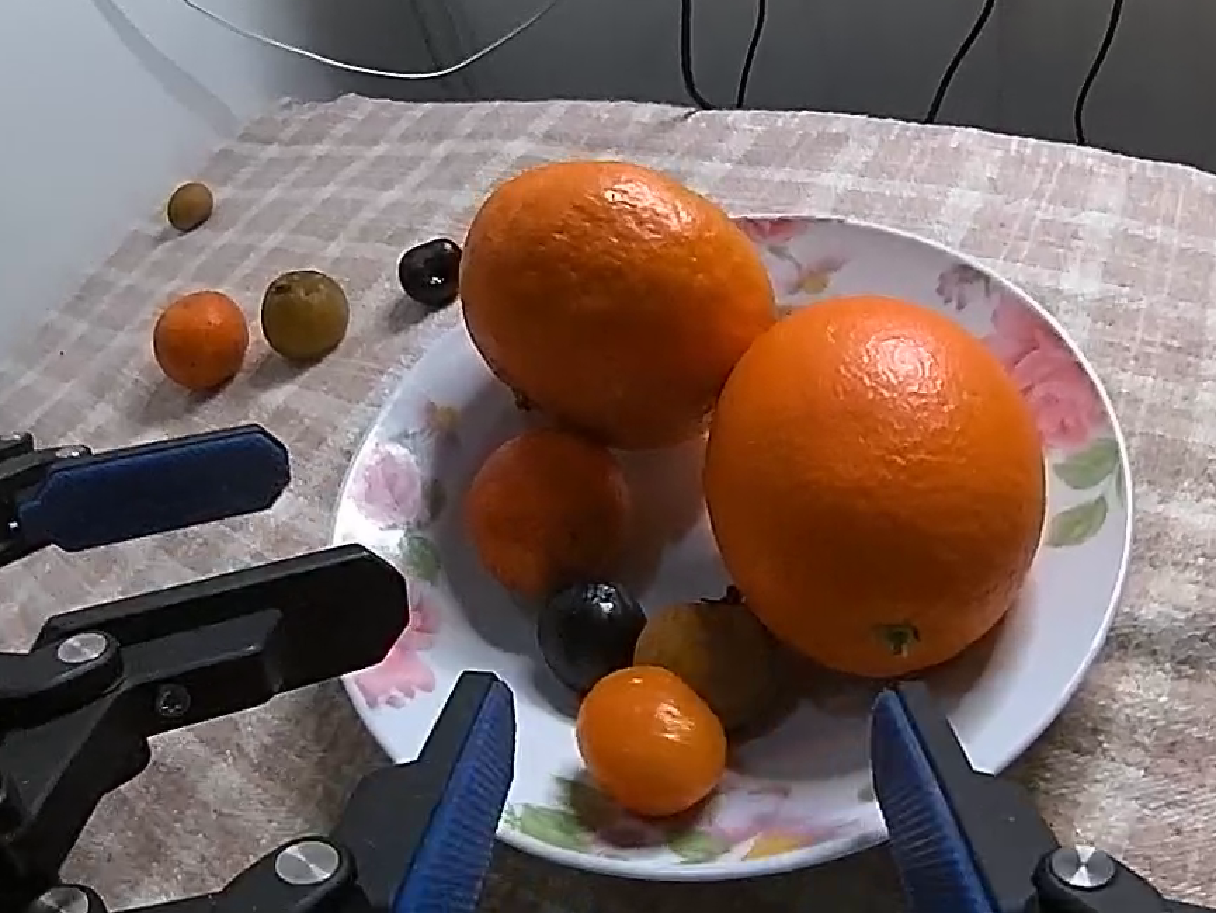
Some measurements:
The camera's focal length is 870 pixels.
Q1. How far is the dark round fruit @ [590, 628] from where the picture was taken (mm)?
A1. The dark round fruit @ [590, 628] sits 173 mm from the camera.

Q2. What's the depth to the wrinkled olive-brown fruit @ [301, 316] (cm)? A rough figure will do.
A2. In camera coordinates, the wrinkled olive-brown fruit @ [301, 316] has a depth of 29 cm.

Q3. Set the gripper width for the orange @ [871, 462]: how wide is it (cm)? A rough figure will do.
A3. Side to side, the width of the orange @ [871, 462] is about 6 cm.

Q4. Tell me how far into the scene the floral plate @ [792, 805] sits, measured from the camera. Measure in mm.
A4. Measured from the camera, the floral plate @ [792, 805] is 139 mm away.

